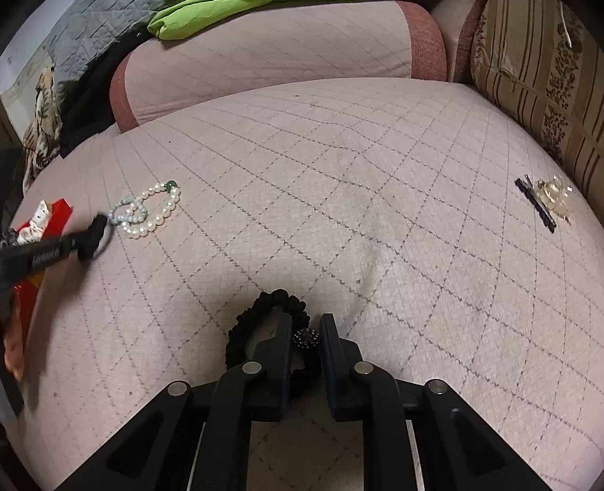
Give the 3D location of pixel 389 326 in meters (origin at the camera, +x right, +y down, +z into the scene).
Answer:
(0.046, 0.042, 0.116)

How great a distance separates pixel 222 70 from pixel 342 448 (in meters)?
0.56

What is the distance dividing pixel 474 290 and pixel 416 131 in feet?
0.60

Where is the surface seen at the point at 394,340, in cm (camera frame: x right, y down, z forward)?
(4.7, 4.8, 11.1)

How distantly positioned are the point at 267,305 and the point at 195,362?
0.06m

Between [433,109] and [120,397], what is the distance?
0.44 meters

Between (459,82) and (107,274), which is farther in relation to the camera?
(459,82)

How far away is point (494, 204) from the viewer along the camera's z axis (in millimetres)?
153

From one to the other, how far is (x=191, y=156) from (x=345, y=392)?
27.6 cm

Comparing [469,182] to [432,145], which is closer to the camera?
[469,182]

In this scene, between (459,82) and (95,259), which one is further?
(459,82)

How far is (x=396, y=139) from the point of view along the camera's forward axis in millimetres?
213

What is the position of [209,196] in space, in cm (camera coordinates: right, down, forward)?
(-8.1, -4.3, 20.0)

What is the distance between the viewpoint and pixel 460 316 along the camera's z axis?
0.361ft

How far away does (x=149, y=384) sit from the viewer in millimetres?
109

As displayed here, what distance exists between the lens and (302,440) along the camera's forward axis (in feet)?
0.29

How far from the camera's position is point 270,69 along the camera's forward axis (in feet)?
1.26

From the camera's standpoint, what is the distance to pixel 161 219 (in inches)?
7.47

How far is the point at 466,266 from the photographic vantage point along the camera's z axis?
12.7cm

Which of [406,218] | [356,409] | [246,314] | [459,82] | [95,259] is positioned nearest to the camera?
[356,409]

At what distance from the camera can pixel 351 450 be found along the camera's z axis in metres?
0.08

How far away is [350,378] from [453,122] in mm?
313

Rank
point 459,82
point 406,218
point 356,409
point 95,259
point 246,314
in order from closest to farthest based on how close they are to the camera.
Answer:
point 356,409 → point 246,314 → point 406,218 → point 95,259 → point 459,82
